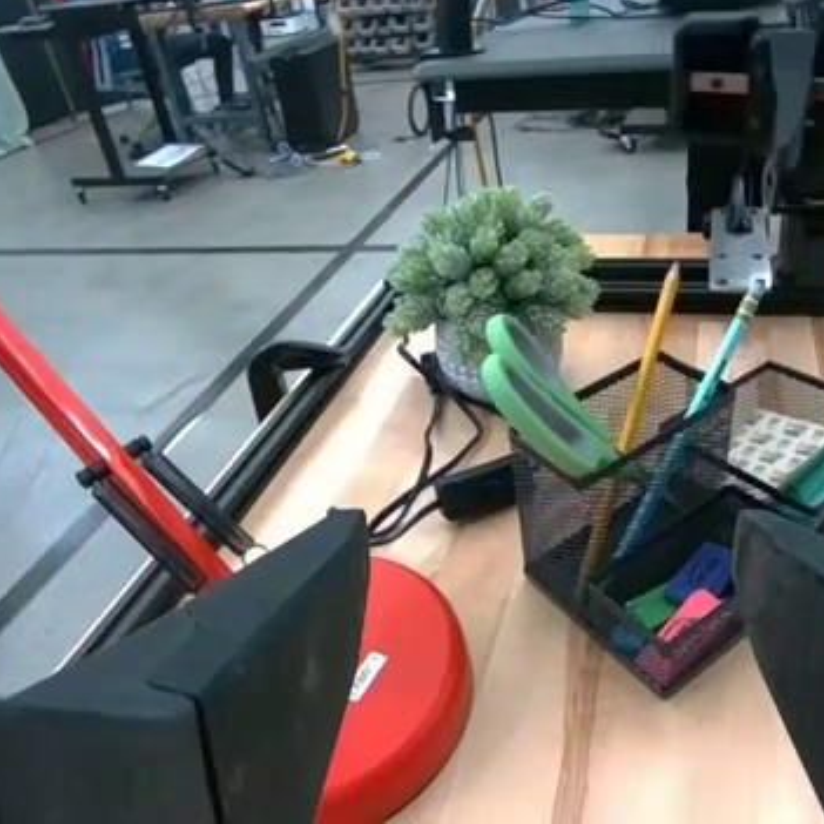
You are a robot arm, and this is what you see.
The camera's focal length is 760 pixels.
Measured against the organizer near x=552, y=538 and the scissors near x=534, y=400, the gripper tips sit closer to the scissors.
With respect to the gripper tips, the lateral displacement of the pencil near x=642, y=383 is 68 millimeters right.
To grasp the patterned block near x=775, y=444, the jaws have to slide right.
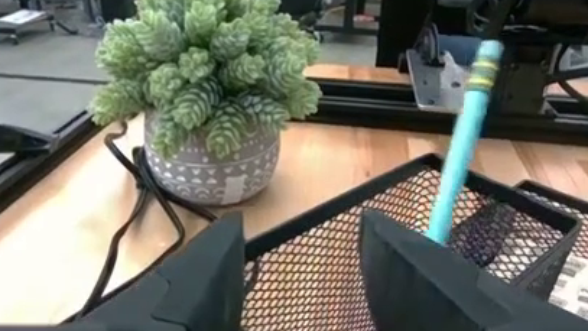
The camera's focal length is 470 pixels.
With respect to the gripper tips, the lateral displacement of the teal pen near x=461, y=143 is 53 millimeters right.
